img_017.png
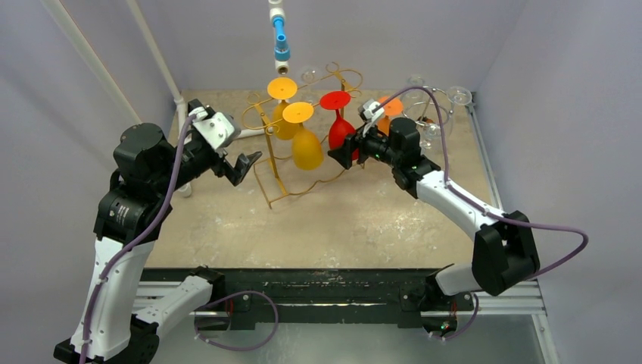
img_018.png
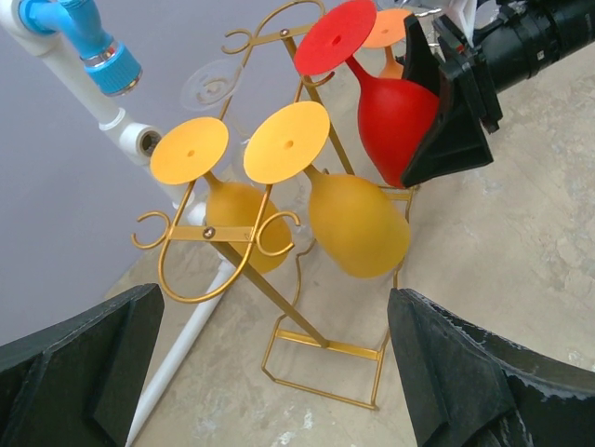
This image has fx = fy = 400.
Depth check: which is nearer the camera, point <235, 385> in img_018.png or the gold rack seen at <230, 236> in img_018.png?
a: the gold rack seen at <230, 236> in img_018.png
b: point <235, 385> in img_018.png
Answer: a
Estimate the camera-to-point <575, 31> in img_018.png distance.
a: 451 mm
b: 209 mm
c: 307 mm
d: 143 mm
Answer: c
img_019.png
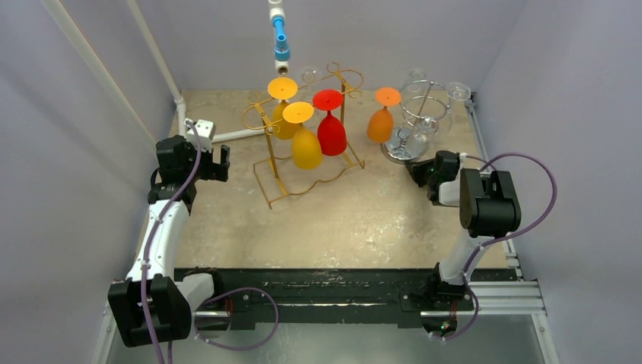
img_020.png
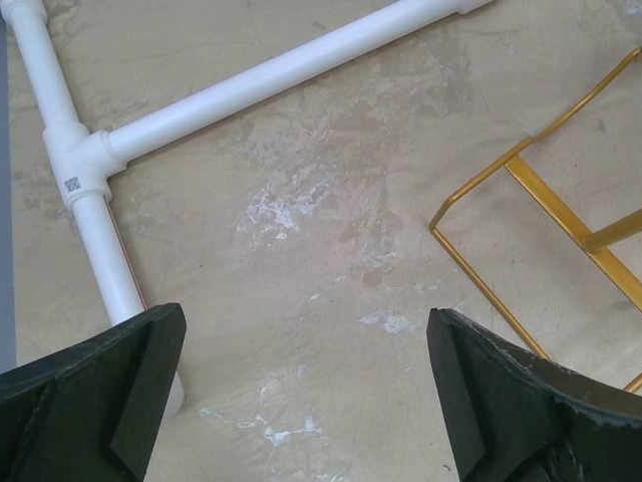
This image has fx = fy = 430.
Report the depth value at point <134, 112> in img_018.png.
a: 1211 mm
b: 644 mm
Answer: b
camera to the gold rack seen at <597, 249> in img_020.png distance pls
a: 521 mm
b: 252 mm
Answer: b
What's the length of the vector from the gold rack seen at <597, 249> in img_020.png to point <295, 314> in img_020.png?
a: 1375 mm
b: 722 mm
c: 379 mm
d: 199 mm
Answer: d
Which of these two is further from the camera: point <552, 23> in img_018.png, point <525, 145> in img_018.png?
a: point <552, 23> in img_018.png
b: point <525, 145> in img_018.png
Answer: b
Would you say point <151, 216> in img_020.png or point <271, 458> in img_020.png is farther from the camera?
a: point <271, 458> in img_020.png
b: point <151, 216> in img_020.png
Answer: b
